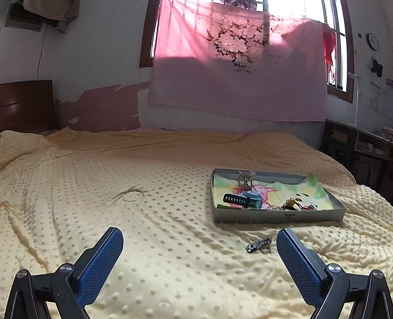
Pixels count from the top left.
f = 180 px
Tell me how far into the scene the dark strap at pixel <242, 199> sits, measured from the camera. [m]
0.350 m

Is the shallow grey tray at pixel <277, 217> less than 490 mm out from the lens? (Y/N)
Y

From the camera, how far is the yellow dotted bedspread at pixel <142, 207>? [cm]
39.0 cm

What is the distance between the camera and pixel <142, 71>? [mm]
1211 mm

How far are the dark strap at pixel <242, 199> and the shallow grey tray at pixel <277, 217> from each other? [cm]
8.9 cm

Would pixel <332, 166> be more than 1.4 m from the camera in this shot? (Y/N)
N

